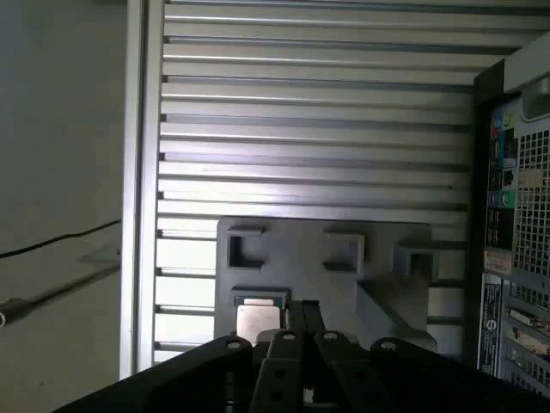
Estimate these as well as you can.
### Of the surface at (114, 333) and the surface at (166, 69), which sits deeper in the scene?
the surface at (114, 333)

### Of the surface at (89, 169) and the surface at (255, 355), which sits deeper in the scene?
the surface at (89, 169)

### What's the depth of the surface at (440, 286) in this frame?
34.9 cm

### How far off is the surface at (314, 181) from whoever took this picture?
34.8 cm

